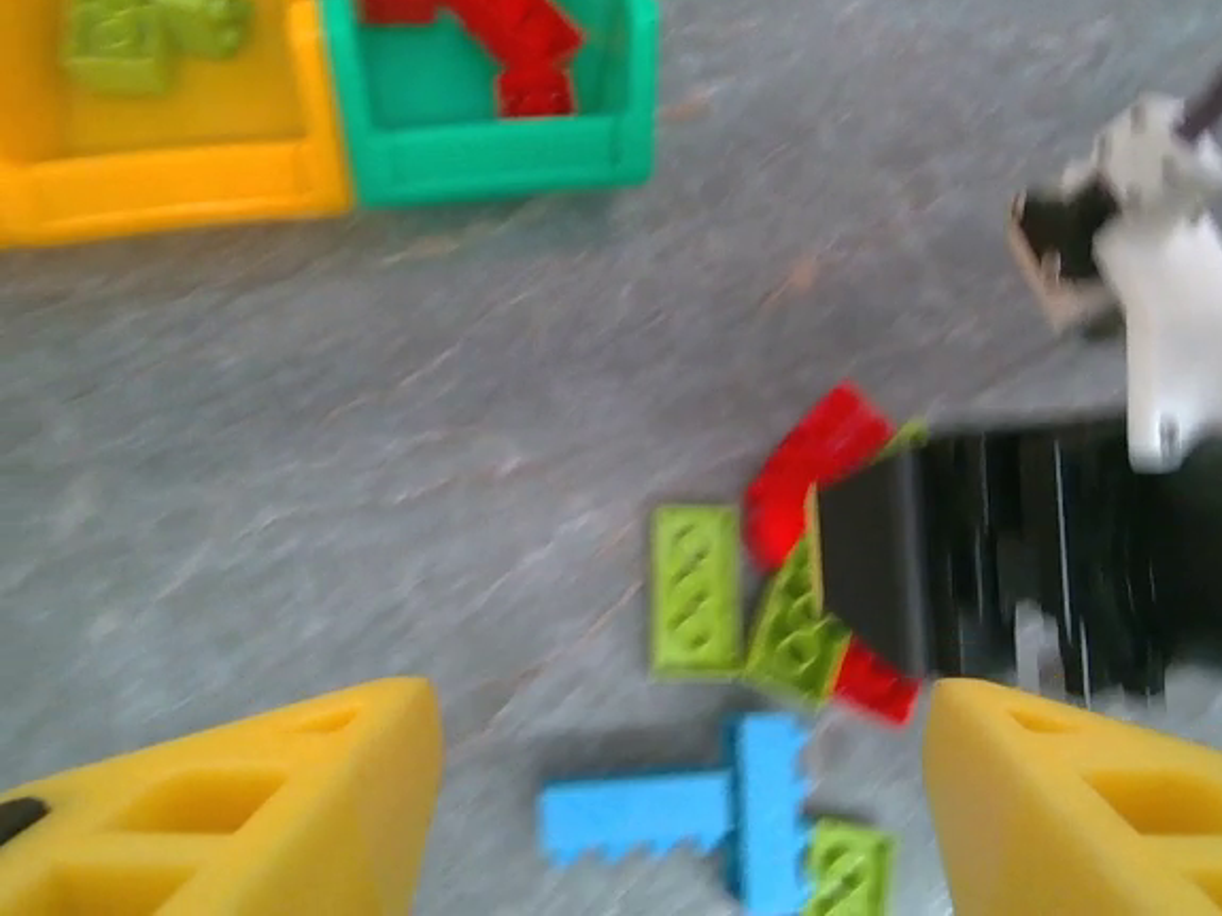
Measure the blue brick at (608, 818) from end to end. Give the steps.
Actual size ≈ 6.4 cm
Opposite edges: (541, 824), (732, 809)
Size in pixels = √((732 - 541)² + (824 - 809)²) = 192 px
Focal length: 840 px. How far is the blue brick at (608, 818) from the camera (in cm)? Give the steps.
Depth = focal length × actual size / size in pixels = 840 × 6.4 / 192 = 28.0 cm
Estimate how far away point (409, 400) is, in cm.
33.6
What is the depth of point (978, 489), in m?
0.190
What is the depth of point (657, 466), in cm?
34.6
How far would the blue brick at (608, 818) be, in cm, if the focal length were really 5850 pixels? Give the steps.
Depth = focal length × actual size / size in pixels = 5850 × 6.4 / 192 = 195.0 cm
